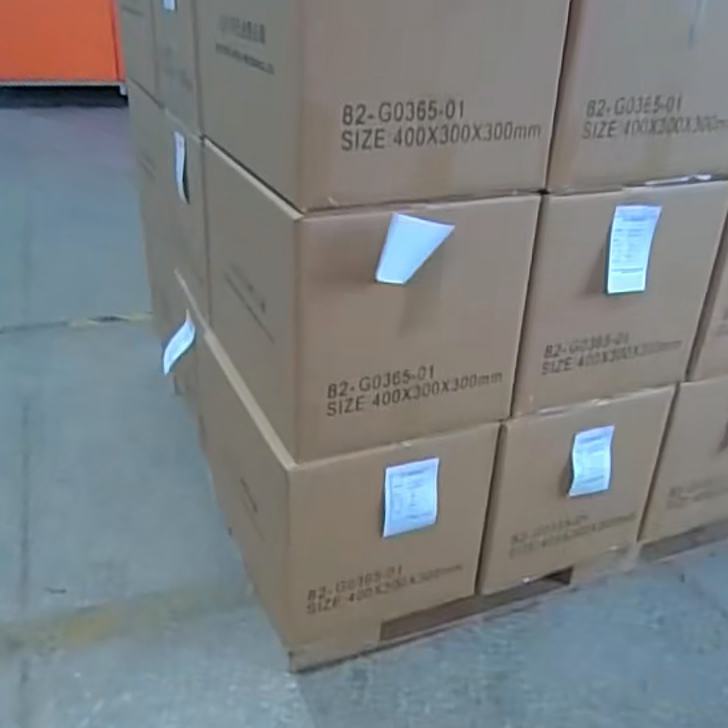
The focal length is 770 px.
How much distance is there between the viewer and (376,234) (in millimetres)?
800

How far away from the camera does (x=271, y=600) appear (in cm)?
103.2

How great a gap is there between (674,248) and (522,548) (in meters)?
0.478

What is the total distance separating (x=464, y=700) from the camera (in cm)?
111.5

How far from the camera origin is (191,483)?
1.542 m

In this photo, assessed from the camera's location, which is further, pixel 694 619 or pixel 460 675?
pixel 694 619

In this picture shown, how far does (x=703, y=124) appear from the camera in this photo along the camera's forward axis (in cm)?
93.1

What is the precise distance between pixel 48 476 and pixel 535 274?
3.601 feet

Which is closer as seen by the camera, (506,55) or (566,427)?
(506,55)

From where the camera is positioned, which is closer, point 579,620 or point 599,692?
point 599,692

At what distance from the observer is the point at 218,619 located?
1.231 m

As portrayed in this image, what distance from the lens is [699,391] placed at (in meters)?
1.144

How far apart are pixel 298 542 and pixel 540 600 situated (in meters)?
0.532

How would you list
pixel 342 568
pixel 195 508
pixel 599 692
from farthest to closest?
pixel 195 508
pixel 599 692
pixel 342 568

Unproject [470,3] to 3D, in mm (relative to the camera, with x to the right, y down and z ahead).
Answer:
(105, -357, 761)

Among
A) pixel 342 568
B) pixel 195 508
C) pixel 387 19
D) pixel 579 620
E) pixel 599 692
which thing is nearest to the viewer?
pixel 387 19

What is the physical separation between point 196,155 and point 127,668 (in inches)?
30.27

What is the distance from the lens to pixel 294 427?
0.897 m

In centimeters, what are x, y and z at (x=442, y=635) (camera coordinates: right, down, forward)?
(12.4, 43.1, 122.1)

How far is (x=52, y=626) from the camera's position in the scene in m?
1.198

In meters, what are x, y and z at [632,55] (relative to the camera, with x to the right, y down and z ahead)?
(0.298, -0.343, 0.853)

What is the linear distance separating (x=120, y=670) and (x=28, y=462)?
62.3 cm

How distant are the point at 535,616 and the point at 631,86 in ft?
2.703
